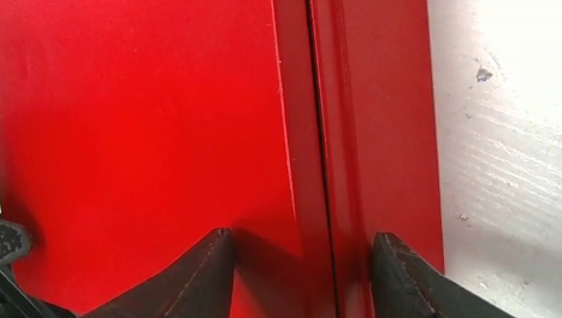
What's farther from the viewpoint: the spot at (501, 7) or the spot at (24, 305)?
=> The spot at (24, 305) sits farther back.
How much more depth does the spot at (471, 107) have than the spot at (354, 278)?
=> The spot at (471, 107) is 1.2 inches farther back.
Quick one: depth of the spot at (382, 122)?
=> 6.1 inches, roughly.
What distance separates the spot at (548, 276) from the camera?
=> 6.5 inches.
How far away does the spot at (160, 301) sit from the point where this was shot?
=> It's 3.6 inches away.
